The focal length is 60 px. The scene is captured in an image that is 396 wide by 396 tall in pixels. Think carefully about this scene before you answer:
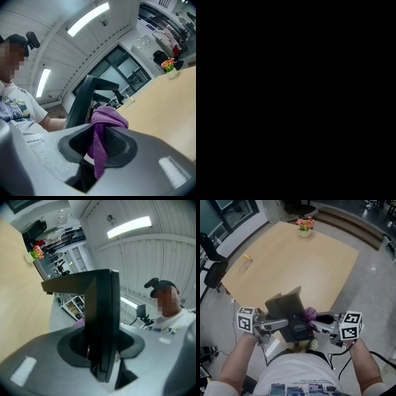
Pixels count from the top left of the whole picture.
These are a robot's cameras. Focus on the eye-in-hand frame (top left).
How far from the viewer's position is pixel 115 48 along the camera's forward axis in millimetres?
2123

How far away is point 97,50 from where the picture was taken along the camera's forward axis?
201.6 cm

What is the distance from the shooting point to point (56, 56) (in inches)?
48.94

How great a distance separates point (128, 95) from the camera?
2288 mm

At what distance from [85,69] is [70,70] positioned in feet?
2.14

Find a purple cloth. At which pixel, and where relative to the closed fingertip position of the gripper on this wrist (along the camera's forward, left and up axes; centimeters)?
(102,130), offset (-1.3, -1.3, -0.5)

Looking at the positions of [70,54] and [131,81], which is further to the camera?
[131,81]

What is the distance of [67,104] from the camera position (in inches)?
122.02

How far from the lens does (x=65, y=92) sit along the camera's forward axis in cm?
290.6

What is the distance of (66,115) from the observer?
10.019ft

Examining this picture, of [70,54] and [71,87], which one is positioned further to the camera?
[71,87]

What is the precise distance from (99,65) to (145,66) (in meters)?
1.94

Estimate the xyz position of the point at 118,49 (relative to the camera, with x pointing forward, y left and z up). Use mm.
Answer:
(2102, -943, 2227)

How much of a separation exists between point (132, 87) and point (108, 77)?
1.11m

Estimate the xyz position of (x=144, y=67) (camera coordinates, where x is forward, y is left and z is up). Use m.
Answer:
(1.716, -1.797, 1.168)

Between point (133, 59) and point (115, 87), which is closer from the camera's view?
point (115, 87)

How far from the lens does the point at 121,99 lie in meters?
1.62

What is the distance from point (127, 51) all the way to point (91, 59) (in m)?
1.59
